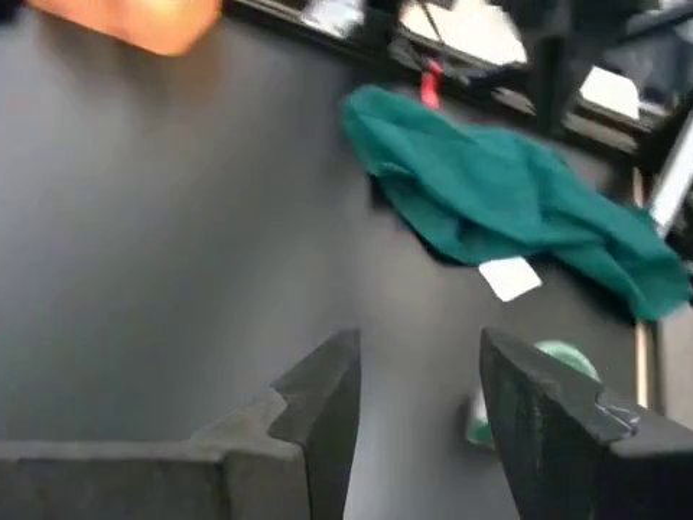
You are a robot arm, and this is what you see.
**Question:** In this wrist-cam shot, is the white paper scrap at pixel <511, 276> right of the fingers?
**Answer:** yes

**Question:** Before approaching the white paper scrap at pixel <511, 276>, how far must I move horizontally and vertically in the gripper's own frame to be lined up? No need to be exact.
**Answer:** 5 in right and 4 in down

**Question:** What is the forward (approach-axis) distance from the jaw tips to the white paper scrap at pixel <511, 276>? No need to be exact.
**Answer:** 13 in

